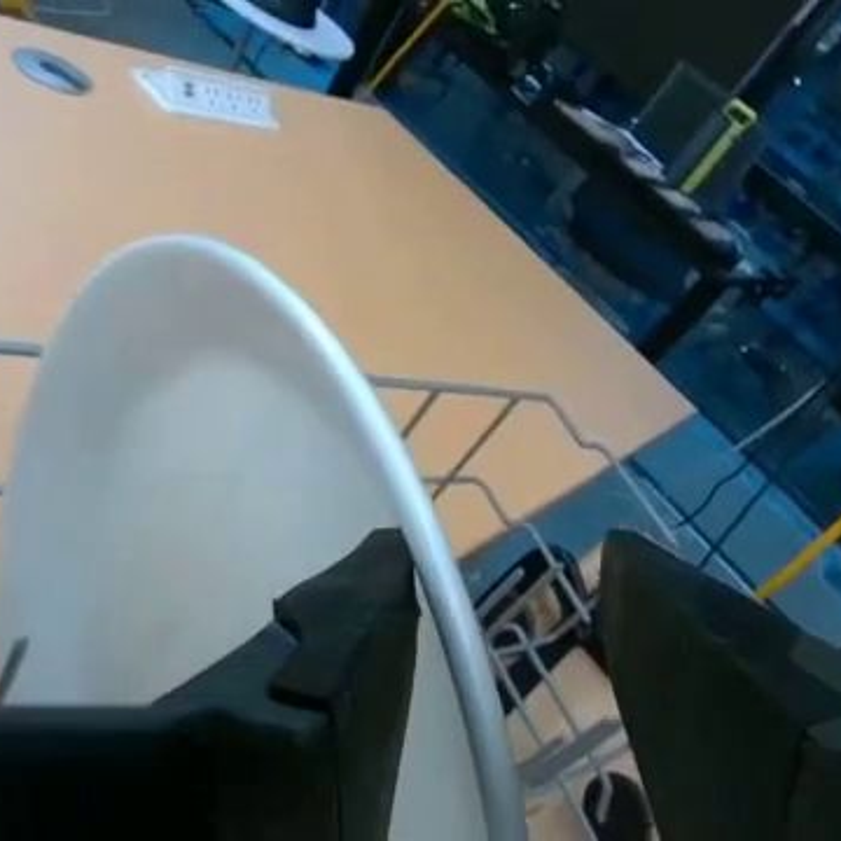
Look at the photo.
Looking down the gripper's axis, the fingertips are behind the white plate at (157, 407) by 68mm.
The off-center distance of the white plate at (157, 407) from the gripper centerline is 71mm left.
